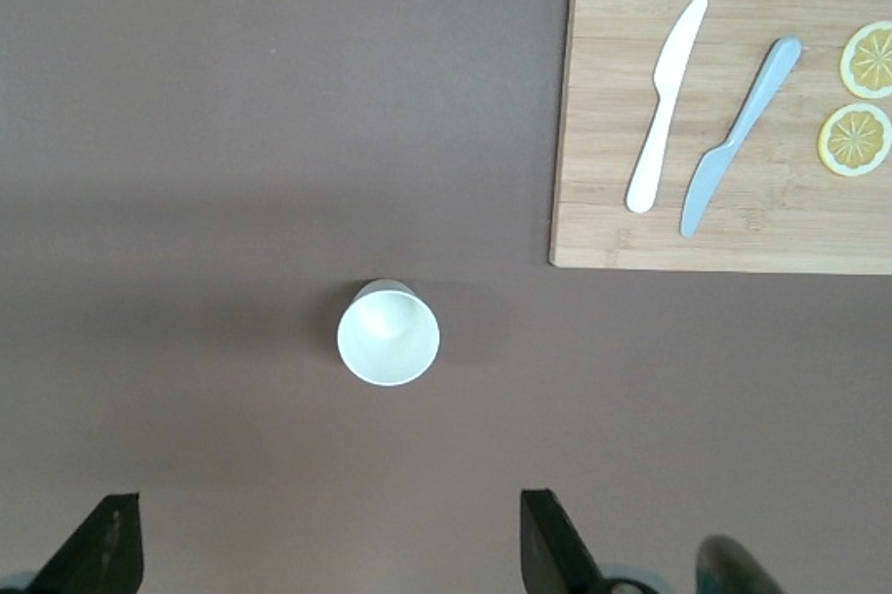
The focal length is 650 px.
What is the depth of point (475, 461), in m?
0.600
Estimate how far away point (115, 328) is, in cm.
57.0
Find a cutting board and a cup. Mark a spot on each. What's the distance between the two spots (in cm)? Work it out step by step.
Cutting board: pixel (781, 215), depth ≈ 54.6 cm
Cup: pixel (390, 331), depth ≈ 56.0 cm
Gap in the image plane ≈ 34.9 cm
Depth gap = 56.0 − 54.6 = 1.4 cm
Straight-line distance = √(gap in the image plane² + depth gap²) = √(34.9² + 1.4²) = 34.9 cm
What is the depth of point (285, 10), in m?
0.518
